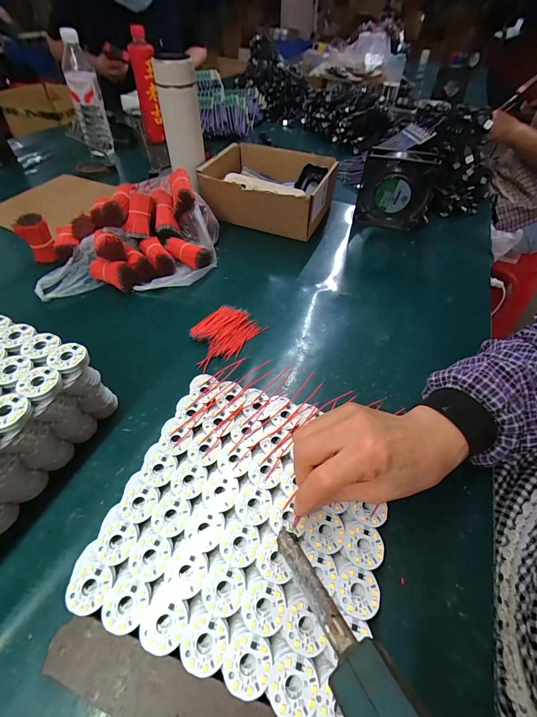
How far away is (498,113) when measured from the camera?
938 mm

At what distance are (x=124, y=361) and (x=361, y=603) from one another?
13.41 inches

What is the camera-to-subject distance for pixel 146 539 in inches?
10.03

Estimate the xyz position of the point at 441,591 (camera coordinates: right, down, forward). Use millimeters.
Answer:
(134, 179, 249)

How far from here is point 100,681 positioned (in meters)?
0.20

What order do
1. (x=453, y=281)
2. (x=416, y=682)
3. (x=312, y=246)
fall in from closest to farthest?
(x=416, y=682), (x=453, y=281), (x=312, y=246)

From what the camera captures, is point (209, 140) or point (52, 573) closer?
point (52, 573)

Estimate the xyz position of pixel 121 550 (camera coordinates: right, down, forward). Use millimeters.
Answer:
(-114, 149, 249)

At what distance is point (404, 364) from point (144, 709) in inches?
14.87

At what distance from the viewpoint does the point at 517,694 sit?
0.834 ft

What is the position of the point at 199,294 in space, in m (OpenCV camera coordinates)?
(-0.105, -0.097, 0.483)

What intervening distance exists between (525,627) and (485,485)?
0.11 m

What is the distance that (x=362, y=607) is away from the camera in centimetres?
22.9

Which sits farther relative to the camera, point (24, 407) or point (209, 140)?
point (209, 140)

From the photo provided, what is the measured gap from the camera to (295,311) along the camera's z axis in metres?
0.46

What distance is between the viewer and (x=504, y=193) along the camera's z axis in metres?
0.92

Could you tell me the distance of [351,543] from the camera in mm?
256

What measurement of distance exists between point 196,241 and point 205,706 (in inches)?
21.83

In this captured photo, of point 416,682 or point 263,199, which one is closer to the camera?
point 416,682

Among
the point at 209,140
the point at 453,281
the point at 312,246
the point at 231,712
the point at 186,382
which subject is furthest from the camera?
the point at 209,140

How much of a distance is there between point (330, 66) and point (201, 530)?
5.122ft

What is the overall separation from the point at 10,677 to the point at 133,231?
0.50 meters

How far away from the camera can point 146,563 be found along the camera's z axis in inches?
9.61
